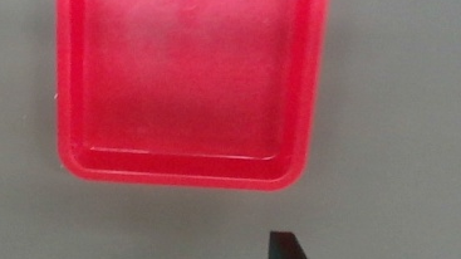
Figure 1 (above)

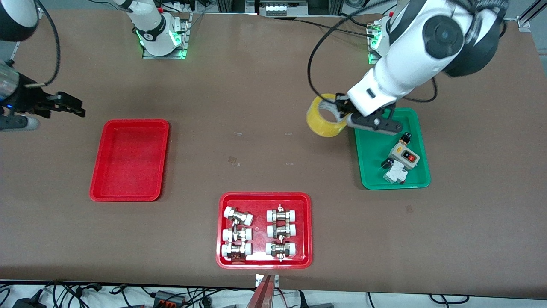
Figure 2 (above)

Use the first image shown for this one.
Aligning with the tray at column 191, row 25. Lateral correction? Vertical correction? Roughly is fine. Move 44 millimetres to the right and 60 millimetres up to align with the tray at column 191, row 25.
